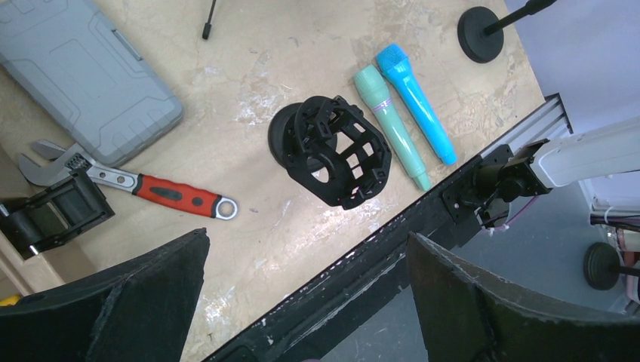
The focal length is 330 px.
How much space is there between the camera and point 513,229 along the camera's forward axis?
663mm

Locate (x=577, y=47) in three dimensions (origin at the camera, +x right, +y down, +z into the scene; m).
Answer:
(0.513, -0.278, 0.651)

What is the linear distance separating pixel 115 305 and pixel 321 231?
0.446 metres

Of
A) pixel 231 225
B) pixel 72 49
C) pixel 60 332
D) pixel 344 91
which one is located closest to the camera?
pixel 60 332

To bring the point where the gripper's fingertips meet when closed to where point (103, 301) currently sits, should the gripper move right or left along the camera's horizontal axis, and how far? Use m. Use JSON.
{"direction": "left", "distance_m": 0.043}

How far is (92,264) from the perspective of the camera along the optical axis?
40.7cm

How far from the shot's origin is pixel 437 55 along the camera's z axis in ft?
2.011

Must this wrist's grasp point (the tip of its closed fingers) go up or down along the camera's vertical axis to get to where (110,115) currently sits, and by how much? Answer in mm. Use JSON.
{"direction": "up", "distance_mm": 105}

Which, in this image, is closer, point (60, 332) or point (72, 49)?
point (60, 332)

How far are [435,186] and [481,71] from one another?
0.264 metres

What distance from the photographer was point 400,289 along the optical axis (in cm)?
56.1

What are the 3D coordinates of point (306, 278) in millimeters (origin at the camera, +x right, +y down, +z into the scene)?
(-30, 149, 508)

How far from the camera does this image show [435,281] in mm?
110

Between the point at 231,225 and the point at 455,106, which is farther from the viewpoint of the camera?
the point at 455,106

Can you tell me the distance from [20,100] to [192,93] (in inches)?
7.57

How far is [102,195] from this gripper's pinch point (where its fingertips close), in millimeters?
243

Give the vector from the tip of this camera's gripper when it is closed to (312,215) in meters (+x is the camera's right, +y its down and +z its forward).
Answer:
(-0.013, 0.026, 0.366)

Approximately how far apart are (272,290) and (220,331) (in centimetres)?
9.0

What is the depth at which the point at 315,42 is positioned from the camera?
52.3 cm

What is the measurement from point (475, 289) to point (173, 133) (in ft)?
1.472

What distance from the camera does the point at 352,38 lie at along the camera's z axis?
54.8 centimetres

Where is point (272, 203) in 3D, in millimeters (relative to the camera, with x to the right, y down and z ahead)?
(-79, 29, 493)

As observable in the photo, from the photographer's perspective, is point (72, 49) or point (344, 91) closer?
point (72, 49)

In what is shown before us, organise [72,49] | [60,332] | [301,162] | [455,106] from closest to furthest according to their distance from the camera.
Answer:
[60,332] < [301,162] < [72,49] < [455,106]

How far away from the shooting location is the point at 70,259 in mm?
344

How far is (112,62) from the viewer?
37.9 centimetres

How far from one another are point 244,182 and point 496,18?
0.603 metres
